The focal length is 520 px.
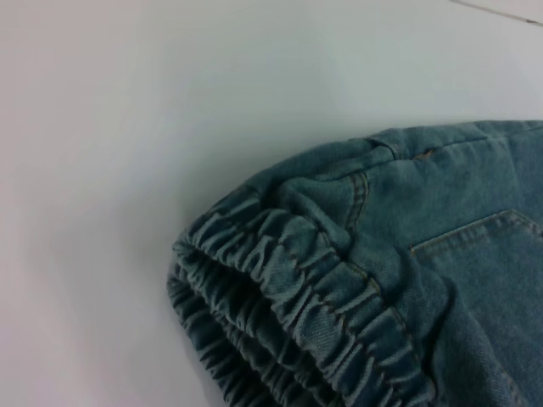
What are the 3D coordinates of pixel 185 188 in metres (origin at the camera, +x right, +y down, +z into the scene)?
(-0.036, -0.008, 0.234)

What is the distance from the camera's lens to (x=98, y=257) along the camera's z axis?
0.205 metres

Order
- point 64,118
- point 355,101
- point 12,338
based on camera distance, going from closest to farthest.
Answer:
point 12,338 → point 64,118 → point 355,101

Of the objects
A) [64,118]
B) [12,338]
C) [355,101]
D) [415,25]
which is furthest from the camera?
[415,25]

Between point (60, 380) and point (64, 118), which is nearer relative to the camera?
point (60, 380)

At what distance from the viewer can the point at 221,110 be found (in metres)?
0.260

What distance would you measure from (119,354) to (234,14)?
19.3cm

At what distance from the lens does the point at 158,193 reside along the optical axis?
0.744 ft

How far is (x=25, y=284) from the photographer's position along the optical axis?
18.9 cm

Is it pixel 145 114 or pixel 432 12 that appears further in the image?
pixel 432 12

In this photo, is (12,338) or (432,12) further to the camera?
(432,12)

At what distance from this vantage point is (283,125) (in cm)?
27.6

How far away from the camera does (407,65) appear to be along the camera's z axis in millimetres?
350

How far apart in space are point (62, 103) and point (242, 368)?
0.439ft

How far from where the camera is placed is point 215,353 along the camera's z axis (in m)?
0.206

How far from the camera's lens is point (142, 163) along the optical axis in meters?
0.229

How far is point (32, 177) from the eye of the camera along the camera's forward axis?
0.672 ft

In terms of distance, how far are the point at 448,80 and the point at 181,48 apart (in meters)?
0.200

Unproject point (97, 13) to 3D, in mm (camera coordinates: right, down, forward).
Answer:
(-80, -92, 248)

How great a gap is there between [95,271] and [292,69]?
0.530 ft

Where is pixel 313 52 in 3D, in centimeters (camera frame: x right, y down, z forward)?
(2.8, -9.2, 31.1)

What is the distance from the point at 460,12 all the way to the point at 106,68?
0.300m

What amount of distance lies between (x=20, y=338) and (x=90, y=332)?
0.076 feet
